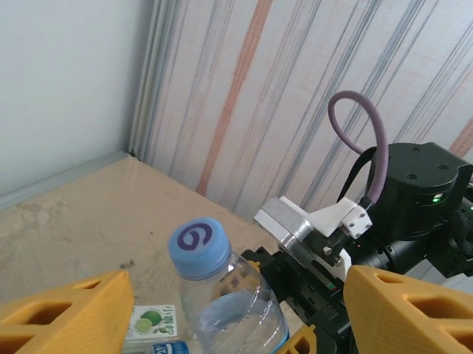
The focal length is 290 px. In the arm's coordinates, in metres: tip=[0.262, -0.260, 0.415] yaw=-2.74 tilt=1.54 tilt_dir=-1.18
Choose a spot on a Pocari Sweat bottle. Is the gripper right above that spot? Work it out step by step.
Pocari Sweat bottle: at (230, 306)
Where the gripper would land: below the image
Error right in the image ≈ 0.019 m
Error up in the image ≈ 0.044 m
Image right, in the arm's axes = (cos(yaw), sin(yaw)) = (cos(-2.74), sin(-2.74)) = (-0.920, -0.391)
Image up, in the arm's axes = (-sin(yaw), cos(yaw)) = (0.391, -0.920)
Move = error right × image right + error up × image up = 0.019 × (-0.920, -0.391) + 0.044 × (0.391, -0.920) = (0.000, -0.048) m
New position = tip + move = (0.262, -0.260) + (0.000, -0.048) = (0.262, -0.308) m
Distance to move = √(0.000² + (-0.048)²) = 0.048 m
Lined up (within 0.02 m)? 0.048 ≥ 0.02, so no
